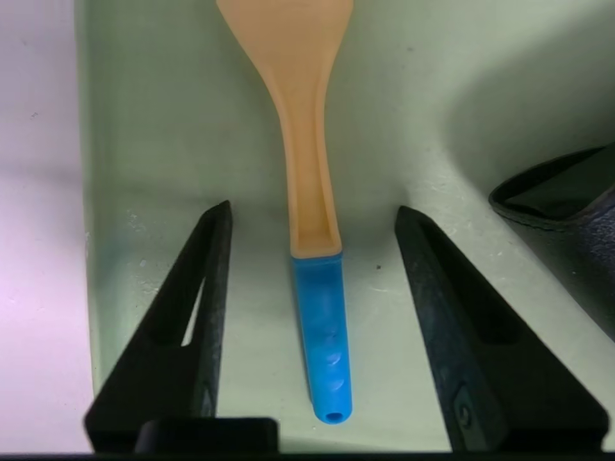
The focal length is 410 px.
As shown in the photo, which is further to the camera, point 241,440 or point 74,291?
point 74,291

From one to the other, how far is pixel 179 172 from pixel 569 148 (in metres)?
0.107

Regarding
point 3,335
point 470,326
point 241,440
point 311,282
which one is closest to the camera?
point 241,440

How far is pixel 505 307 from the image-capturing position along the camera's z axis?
0.092 m

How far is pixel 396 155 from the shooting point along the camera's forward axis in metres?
0.115

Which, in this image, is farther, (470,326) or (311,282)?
(311,282)

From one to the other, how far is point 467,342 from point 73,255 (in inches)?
4.54

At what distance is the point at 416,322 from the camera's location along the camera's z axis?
137 mm

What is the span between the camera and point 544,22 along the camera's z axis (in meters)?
0.102

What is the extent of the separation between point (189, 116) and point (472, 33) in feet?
0.241

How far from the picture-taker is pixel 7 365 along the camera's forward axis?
144 mm

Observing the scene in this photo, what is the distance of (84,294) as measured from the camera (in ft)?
0.434

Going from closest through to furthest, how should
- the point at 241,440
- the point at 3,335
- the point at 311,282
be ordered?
the point at 241,440, the point at 311,282, the point at 3,335

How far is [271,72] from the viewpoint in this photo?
9.5cm

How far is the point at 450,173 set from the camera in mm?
117

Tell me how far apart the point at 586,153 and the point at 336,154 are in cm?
6.7

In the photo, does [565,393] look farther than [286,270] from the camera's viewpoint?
No

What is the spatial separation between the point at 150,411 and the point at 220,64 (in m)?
0.081

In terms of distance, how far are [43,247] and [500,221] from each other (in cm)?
14.0

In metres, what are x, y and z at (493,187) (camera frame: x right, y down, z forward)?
(0.052, -0.012, 0.119)

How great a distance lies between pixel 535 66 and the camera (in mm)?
107

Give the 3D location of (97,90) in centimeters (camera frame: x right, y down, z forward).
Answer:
(-5.5, -3.7, 10.5)

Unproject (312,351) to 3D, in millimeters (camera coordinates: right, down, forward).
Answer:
(2, 39, 131)
